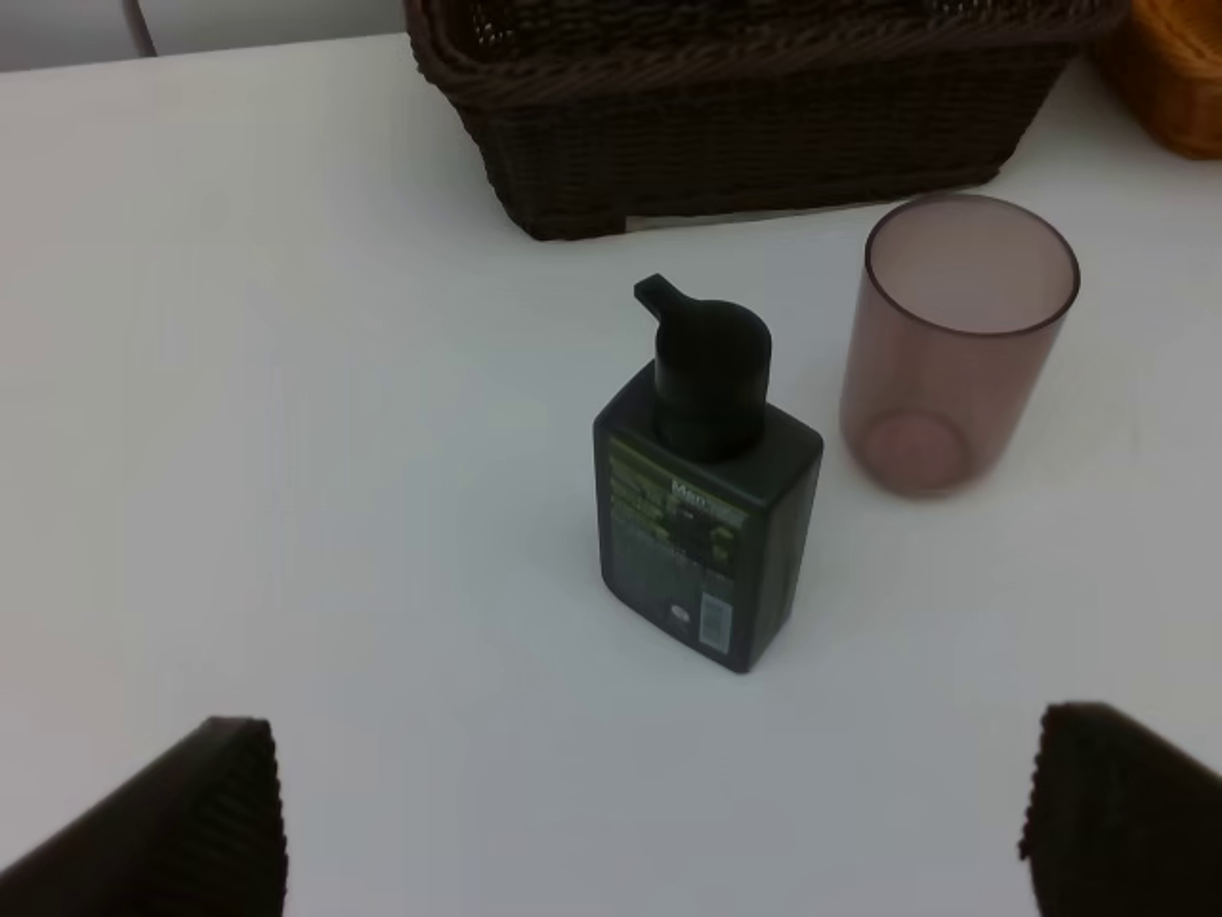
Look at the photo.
Operator: For the mauve cup, is its width over 10 centimetres? True or false?
Robot: False.
Operator: How long is the mauve cup at its longest point, in centimeters?
Robot: Around 11 centimetres.
Operator: Report the depth value at the dark green bottle. (in centimeters)
Robot: Around 33 centimetres.
